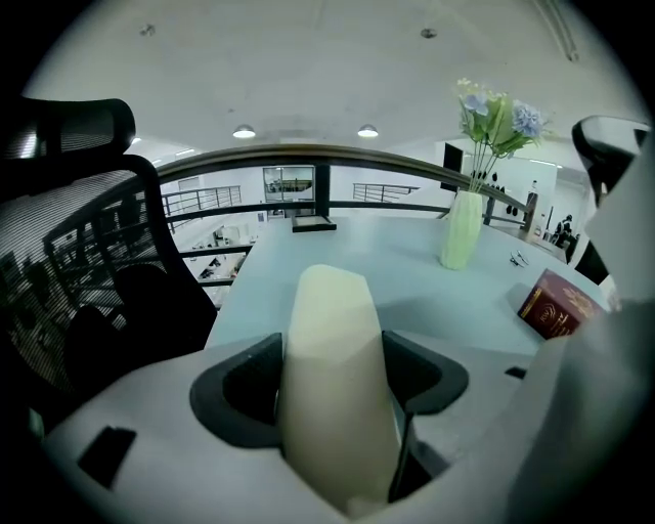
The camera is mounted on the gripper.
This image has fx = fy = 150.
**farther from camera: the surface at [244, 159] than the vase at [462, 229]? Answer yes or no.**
Yes

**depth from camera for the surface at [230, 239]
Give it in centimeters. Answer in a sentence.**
The range from the camera to the surface at [230, 239] is 488.5 cm.

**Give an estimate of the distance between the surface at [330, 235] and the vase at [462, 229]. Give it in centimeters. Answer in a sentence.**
A straight line from the surface at [330, 235] to the vase at [462, 229] would be 26.2 cm long.

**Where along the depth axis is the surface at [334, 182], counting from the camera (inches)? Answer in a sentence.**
The camera sees the surface at [334, 182] at a depth of 216.5 in.

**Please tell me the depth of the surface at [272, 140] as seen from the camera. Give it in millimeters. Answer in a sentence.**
The range from the camera to the surface at [272, 140] is 4003 mm.

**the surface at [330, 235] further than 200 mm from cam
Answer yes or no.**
Yes

